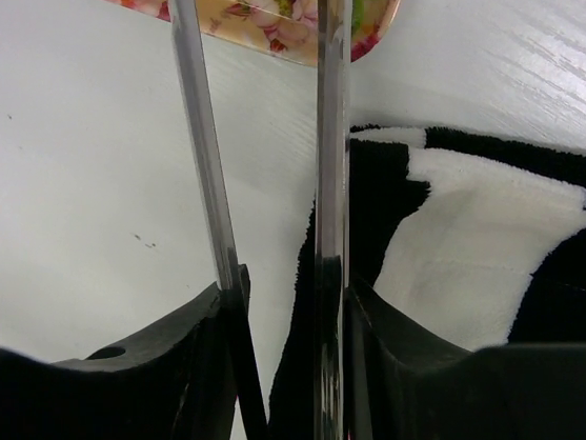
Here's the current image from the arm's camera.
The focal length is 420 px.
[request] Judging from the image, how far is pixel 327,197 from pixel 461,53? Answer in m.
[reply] About 0.065 metres.
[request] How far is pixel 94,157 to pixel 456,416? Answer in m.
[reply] About 0.200 metres.
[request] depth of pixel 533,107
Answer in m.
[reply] About 0.134 metres.
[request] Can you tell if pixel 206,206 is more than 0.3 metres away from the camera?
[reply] No.
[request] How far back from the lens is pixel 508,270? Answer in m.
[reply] About 0.153 metres.
